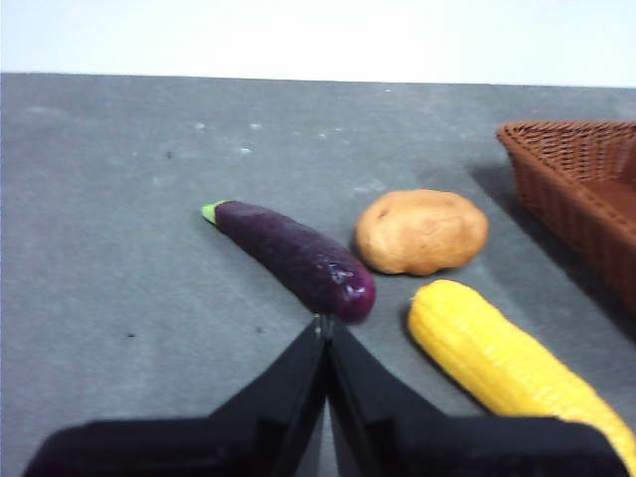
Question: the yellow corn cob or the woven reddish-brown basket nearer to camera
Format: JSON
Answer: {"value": "yellow corn cob"}

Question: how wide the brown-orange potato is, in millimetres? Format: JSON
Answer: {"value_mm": 62}

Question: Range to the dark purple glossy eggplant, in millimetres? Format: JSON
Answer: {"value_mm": 289}

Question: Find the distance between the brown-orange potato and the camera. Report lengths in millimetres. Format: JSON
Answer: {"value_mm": 307}

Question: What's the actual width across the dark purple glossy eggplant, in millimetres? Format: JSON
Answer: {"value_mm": 42}

